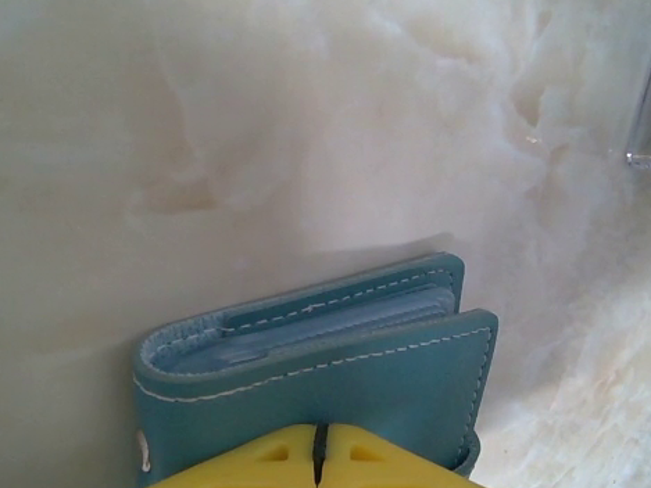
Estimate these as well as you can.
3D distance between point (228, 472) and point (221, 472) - 1 millimeter
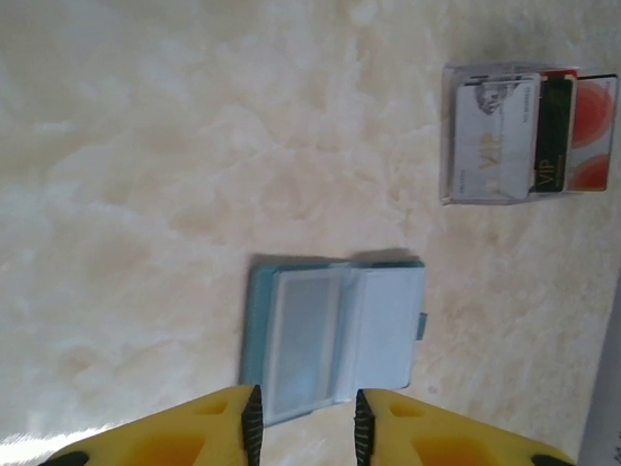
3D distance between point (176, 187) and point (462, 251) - 267 millimeters
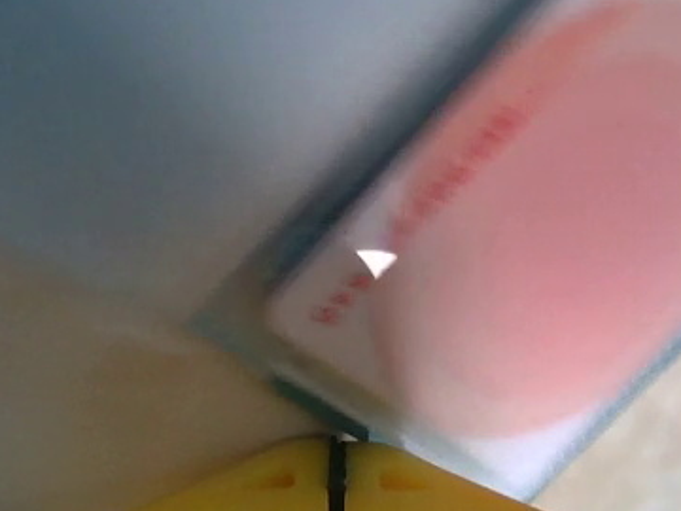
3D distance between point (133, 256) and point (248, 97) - 18 millimeters
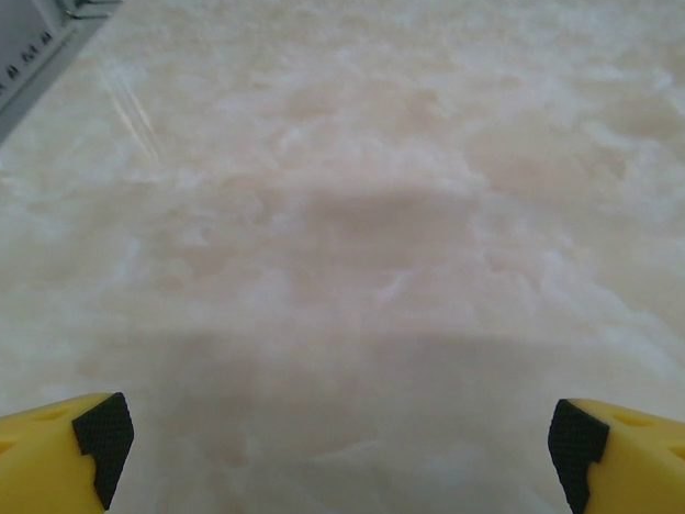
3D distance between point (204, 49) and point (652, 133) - 273 millimeters
